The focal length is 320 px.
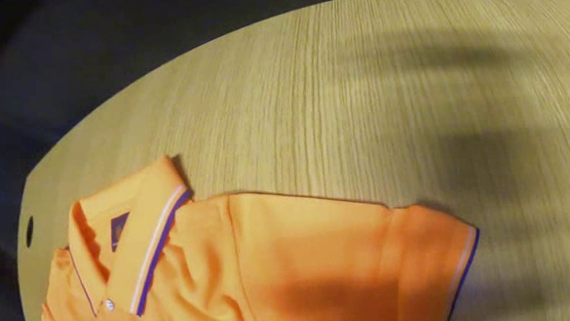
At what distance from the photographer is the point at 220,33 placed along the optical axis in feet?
0.996

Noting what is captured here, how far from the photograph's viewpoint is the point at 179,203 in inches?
8.10

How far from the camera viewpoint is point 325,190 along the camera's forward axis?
161 millimetres

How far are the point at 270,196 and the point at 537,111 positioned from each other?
15.9 centimetres

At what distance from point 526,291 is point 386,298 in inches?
2.65

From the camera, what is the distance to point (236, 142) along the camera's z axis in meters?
0.206

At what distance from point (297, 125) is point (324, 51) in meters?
0.072

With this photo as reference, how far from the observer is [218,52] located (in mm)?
279

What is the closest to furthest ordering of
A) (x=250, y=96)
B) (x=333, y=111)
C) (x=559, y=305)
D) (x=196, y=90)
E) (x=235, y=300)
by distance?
(x=559, y=305) < (x=235, y=300) < (x=333, y=111) < (x=250, y=96) < (x=196, y=90)

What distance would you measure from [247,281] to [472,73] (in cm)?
18.7

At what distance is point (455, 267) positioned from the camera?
0.116 meters

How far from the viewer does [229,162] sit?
0.201m

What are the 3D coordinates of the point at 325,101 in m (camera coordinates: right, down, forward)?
(0.023, -0.040, 0.189)

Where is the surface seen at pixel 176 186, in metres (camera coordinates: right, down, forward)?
(-0.077, 0.016, 0.211)

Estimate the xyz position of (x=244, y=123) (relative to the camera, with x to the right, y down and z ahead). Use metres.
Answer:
(-0.029, -0.029, 0.212)

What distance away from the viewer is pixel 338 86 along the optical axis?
0.191 m

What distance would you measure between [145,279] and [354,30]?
24.5 centimetres

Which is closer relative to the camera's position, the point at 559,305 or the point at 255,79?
the point at 559,305

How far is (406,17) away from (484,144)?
0.445ft

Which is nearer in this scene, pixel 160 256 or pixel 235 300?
pixel 235 300

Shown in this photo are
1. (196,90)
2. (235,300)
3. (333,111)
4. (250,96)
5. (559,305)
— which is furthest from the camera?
(196,90)

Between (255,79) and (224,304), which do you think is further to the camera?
(255,79)

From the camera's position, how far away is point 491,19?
0.173 m
